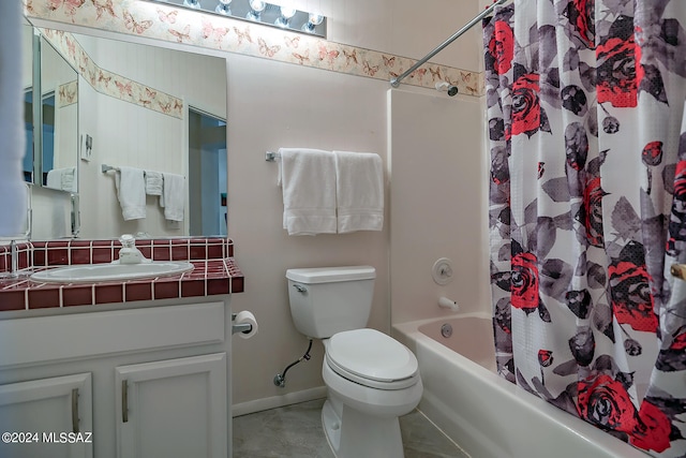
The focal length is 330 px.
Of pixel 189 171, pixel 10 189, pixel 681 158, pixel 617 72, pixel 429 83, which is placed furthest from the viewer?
pixel 429 83

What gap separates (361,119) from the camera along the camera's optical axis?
1.95 meters

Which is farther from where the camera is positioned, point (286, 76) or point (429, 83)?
point (429, 83)

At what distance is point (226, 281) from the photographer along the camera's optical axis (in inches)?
40.3

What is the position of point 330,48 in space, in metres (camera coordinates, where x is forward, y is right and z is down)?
(1.88, -0.07, -1.01)

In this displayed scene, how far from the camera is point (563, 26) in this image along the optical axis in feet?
3.20

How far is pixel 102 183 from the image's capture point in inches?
57.7

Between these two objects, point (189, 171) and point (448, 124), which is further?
point (448, 124)

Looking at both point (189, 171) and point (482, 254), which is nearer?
point (189, 171)

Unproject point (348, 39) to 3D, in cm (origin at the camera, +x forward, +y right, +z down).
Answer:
(192, 3, -109)

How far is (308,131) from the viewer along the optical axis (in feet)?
5.99

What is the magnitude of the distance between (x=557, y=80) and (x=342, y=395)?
1.28m

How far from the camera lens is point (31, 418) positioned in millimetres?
879

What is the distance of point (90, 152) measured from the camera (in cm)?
144

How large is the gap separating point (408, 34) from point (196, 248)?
1.77 metres

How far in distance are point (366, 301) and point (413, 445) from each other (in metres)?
0.66

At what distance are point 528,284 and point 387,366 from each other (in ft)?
1.89

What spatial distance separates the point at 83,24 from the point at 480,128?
2.20 metres

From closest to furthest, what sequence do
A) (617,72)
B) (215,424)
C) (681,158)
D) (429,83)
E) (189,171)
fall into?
(681,158) → (617,72) → (215,424) → (189,171) → (429,83)

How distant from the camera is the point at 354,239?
1.93 m

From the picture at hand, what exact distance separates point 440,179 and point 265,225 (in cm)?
113

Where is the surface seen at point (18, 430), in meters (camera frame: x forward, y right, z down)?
(0.88, -0.85, 0.53)

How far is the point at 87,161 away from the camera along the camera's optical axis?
1438mm
